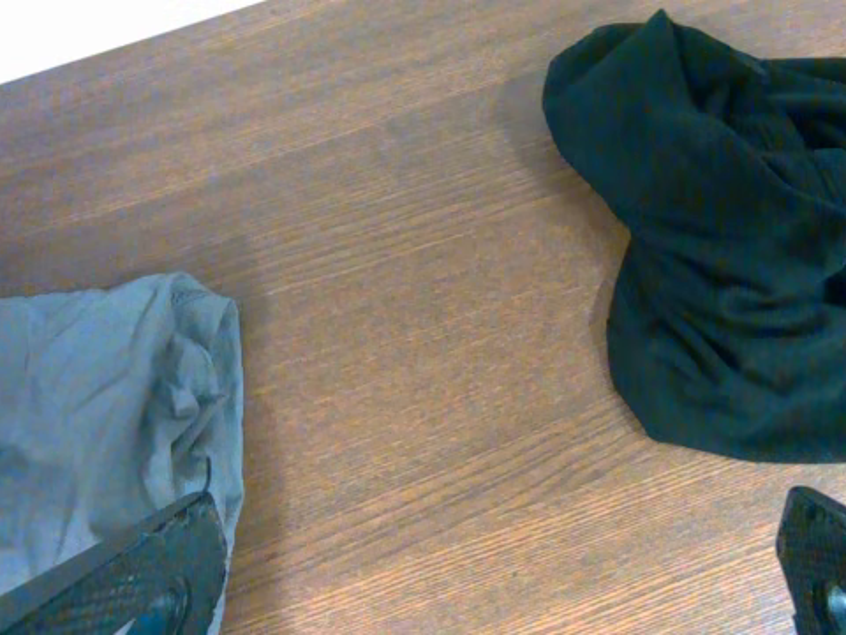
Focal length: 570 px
As the frame is displayed, does the cloth at column 834, row 191 sit down or up from the grey garment at column 90, row 376?

up

Which horizontal direction in the frame leads the cloth at column 834, row 191 to the grey garment at column 90, row 376?

left

moving the gripper 10 centimeters forward: do the fingertips end up short of the cloth at column 834, row 191? Write 1 for yes and 0 for no.

1

